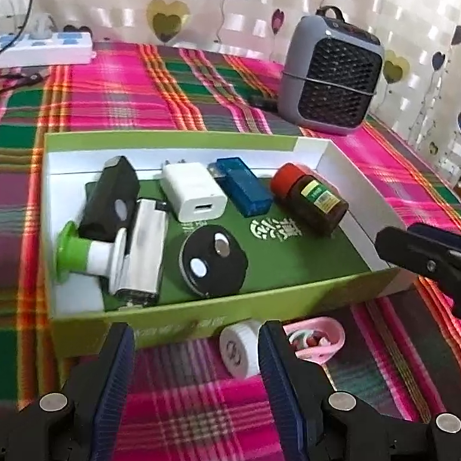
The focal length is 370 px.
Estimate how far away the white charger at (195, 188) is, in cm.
25.2
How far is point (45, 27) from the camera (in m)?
0.403
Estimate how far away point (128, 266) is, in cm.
19.2
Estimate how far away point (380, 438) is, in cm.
6.1
